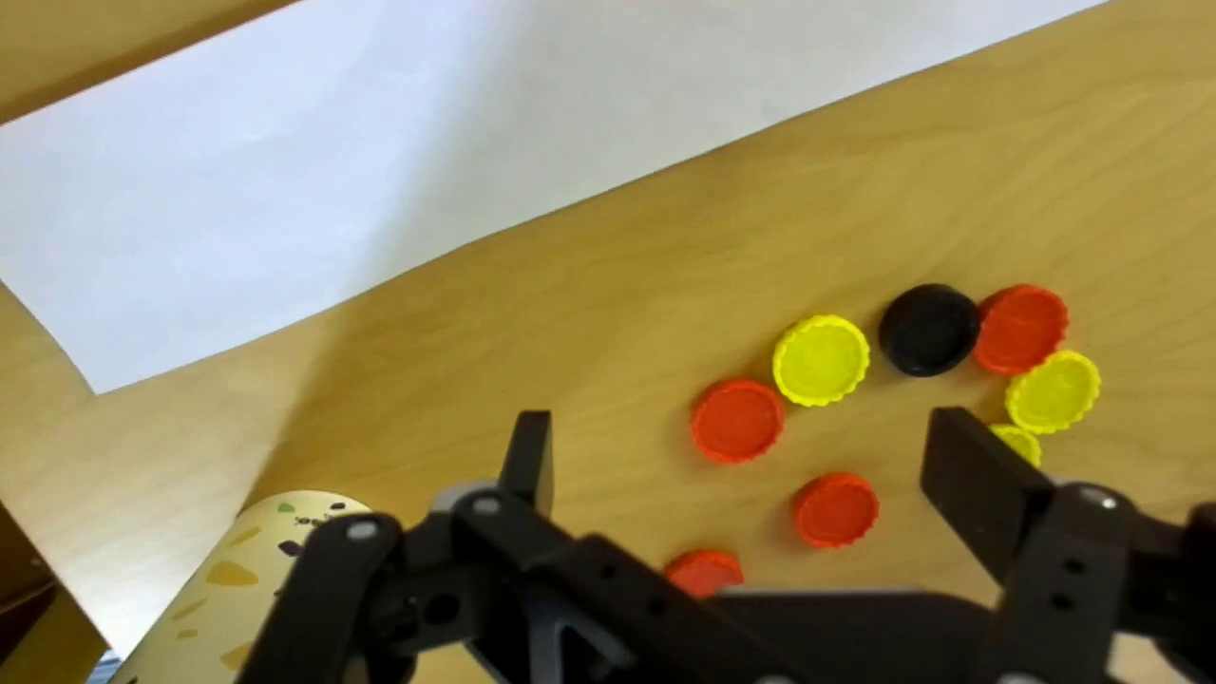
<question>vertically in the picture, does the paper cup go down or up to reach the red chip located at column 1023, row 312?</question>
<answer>Up</answer>
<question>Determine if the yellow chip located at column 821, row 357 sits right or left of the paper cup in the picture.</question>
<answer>Right</answer>
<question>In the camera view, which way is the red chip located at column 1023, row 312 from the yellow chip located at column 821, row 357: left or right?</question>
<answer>Right</answer>
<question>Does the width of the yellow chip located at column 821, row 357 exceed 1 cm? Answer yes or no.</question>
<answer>Yes</answer>
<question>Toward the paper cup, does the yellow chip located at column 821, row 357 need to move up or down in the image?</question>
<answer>Down</answer>
